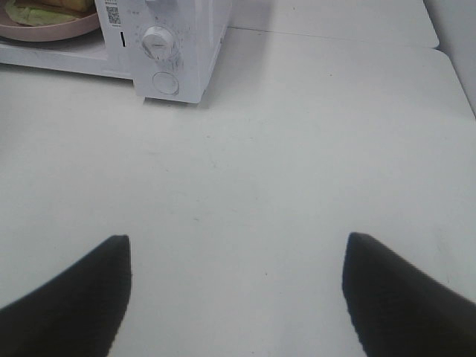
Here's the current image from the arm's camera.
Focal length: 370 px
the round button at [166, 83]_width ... 34 mm
